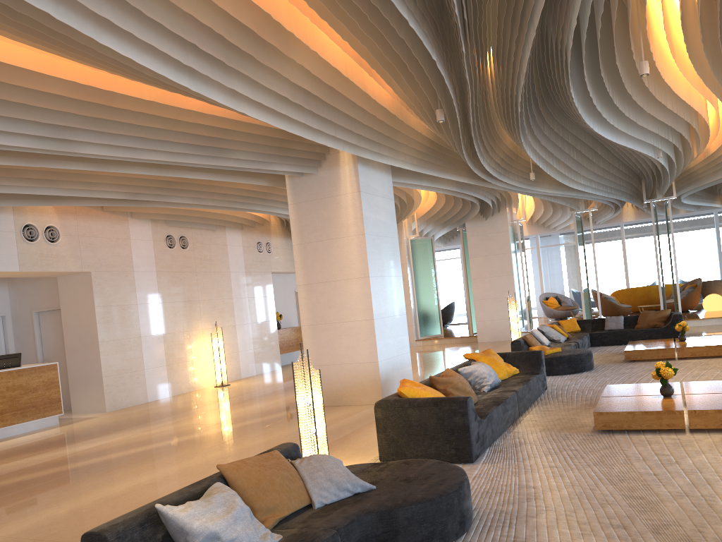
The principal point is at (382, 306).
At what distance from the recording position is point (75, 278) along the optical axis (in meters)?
11.6

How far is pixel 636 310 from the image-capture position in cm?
2091

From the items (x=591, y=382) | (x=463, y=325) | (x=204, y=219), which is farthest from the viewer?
(x=463, y=325)

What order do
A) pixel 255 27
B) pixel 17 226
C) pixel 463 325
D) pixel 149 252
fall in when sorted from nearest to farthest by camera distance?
pixel 255 27, pixel 17 226, pixel 149 252, pixel 463 325

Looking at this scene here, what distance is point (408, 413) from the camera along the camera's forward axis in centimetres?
559

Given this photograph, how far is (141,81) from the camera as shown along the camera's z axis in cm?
601

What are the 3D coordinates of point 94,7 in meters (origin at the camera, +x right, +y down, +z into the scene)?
(-1.89, -1.97, 4.11)

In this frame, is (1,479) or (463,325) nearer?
(1,479)

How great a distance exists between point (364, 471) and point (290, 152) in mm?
5655

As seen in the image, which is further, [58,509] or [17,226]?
[17,226]

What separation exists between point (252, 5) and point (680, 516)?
16.2ft

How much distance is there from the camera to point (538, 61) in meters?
7.68

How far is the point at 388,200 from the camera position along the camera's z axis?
10012 mm

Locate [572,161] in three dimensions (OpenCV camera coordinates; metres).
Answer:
(3.71, -2.84, 12.20)

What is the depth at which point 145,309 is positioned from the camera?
12.6 metres

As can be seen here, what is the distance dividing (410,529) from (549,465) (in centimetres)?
199

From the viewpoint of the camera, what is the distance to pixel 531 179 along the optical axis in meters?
11.9

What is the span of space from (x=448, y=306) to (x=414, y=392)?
772 inches

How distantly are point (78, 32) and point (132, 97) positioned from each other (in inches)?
92.4

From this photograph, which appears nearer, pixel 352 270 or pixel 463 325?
pixel 352 270

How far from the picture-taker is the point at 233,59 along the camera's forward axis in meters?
5.49

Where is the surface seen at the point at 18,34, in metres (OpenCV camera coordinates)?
(-2.83, -2.12, 4.86)

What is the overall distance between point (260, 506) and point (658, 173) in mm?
15745
